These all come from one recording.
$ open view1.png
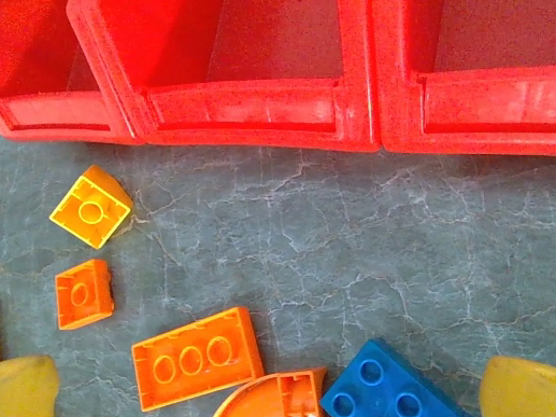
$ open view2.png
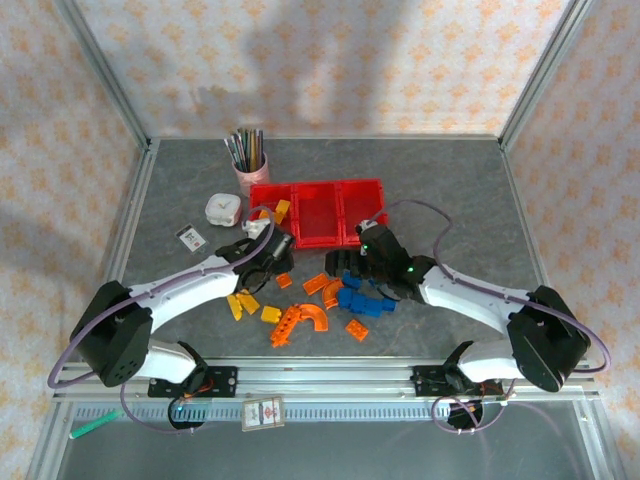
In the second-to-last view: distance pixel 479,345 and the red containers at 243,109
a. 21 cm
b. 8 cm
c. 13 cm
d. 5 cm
c. 13 cm
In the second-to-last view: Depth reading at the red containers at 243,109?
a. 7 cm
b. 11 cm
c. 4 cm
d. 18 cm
d. 18 cm
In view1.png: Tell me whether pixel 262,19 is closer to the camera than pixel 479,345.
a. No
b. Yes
a. No
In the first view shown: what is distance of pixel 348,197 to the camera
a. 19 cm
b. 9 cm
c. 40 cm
a. 19 cm
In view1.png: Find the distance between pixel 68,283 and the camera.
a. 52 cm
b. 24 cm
b. 24 cm
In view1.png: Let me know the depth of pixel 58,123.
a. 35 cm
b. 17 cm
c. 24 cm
c. 24 cm
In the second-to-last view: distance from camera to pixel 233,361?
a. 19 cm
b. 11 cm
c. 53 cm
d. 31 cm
a. 19 cm
